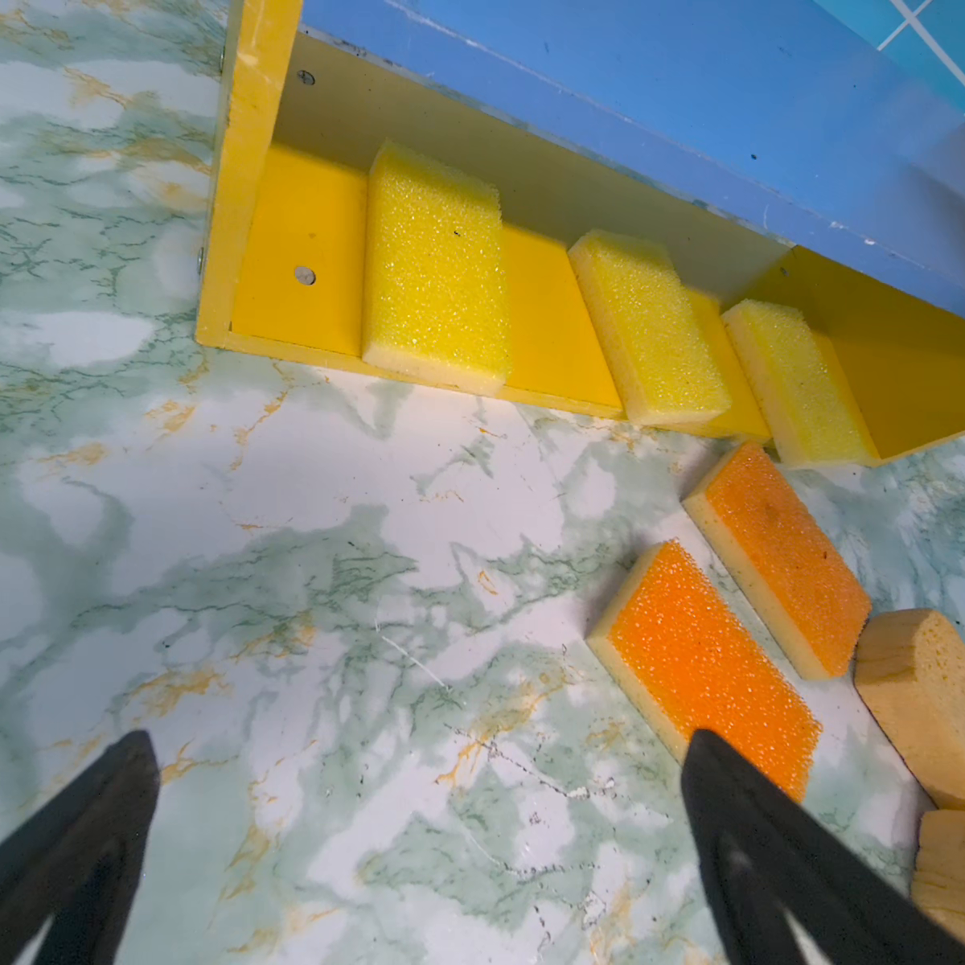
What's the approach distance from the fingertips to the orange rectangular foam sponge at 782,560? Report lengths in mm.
around 189mm

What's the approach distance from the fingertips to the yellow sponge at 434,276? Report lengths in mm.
around 202mm

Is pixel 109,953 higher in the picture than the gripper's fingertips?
no

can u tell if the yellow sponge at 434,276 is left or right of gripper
right

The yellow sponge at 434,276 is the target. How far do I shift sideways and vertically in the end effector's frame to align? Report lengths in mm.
right 12mm, then up 42mm

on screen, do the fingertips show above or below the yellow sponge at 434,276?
below

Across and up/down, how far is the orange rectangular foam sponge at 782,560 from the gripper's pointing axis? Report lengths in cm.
right 21.5cm, then down 10.5cm

